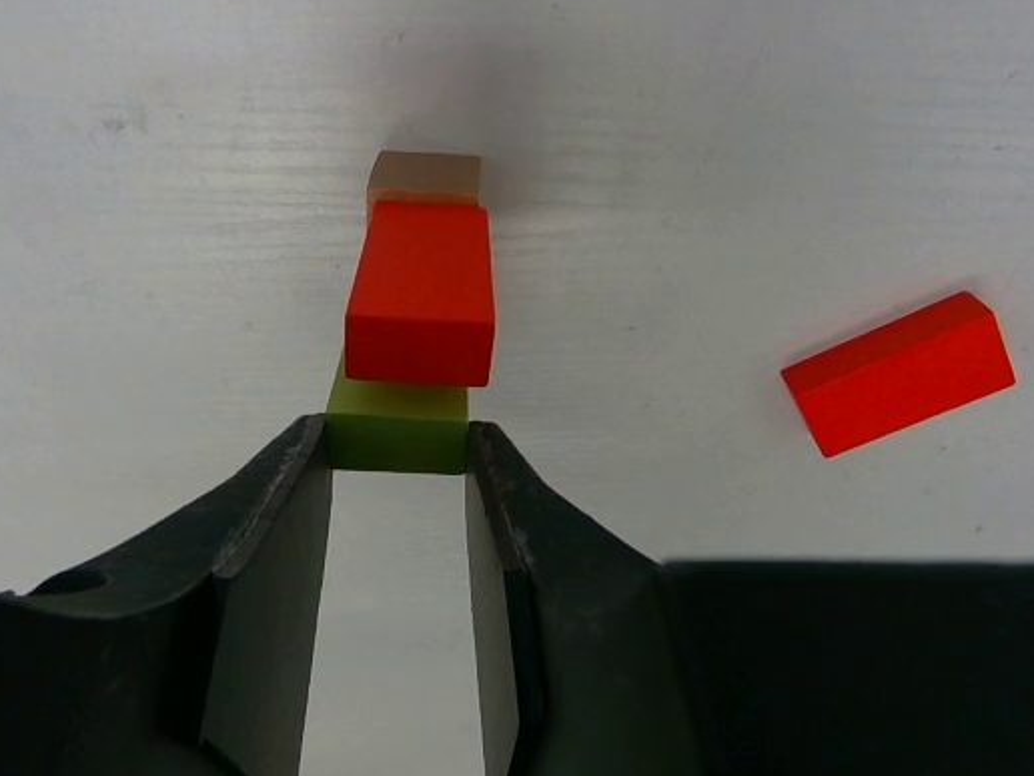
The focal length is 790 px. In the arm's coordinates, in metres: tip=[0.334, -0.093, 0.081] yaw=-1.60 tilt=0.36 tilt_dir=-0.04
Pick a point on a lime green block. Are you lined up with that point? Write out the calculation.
Lime green block: pixel (385, 426)
Spot straight below the gripper: (399, 436)
Offset right in the picture ≈ -0.002 m
Offset up in the picture ≈ 0.010 m
Picture right, in the arm's axes = (cos(yaw), sin(yaw)) = (cos(-1.60), sin(-1.60)) = (-0.029, -1.000)
Picture up, in the arm's axes = (-sin(yaw), cos(yaw)) = (1.000, -0.029)
Move = offset right * picture right + offset up * picture up = -0.002 * (-0.029, -1.000) + 0.010 * (1.000, -0.029) = (0.010, 0.002) m
Target = tip + move = (0.334, -0.093) + (0.010, 0.002) = (0.344, -0.091) m
Length of the move = sqrt(0.010^2 + 0.002^2) = 0.010 m
Lined up (within 0.02 m)? 0.010 < 0.02, so yes
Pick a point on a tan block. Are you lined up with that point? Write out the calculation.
Tan block: pixel (407, 175)
Spot straight below the gripper: (399, 436)
Offset right in the picture ≈ 0.001 m
Offset up in the picture ≈ 0.036 m
Picture right, in the arm's axes = (cos(yaw), sin(yaw)) = (cos(-1.60), sin(-1.60)) = (-0.029, -1.000)
Picture up, in the arm's axes = (-sin(yaw), cos(yaw)) = (1.000, -0.029)
Move = offset right * picture right + offset up * picture up = 0.001 * (-0.029, -1.000) + 0.036 * (1.000, -0.029) = (0.036, -0.002) m
Target = tip + move = (0.334, -0.093) + (0.036, -0.002) = (0.370, -0.095) m
Length of the move = sqrt(0.036^2 + (-0.002)^2) = 0.036 m
Lined up (within 0.02 m)? 0.036 >= 0.02, so no
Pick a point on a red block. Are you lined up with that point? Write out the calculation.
Red block: pixel (938, 359)
Spot straight below the gripper: (399, 436)
Offset right in the picture ≈ 0.133 m
Offset up in the picture ≈ -0.011 m (measured in the arm's xy plane; from this camera angle, the point appears above the landing spot)
Picture right, in the arm's axes = (cos(yaw), sin(yaw)) = (cos(-1.60), sin(-1.60)) = (-0.029, -1.000)
Picture up, in the arm's axes = (-sin(yaw), cos(yaw)) = (1.000, -0.029)
Move = offset right * picture right + offset up * picture up = 0.133 * (-0.029, -1.000) + (-0.011) * (1.000, -0.029) = (-0.015, -0.133) m
Target = tip + move = (0.334, -0.093) + (-0.015, -0.133) = (0.319, -0.226) m
Length of the move = sqrt((-0.015)^2 + (-0.133)^2) = 0.134 m
Lined up (within 0.02 m)? 0.134 >= 0.02, so no
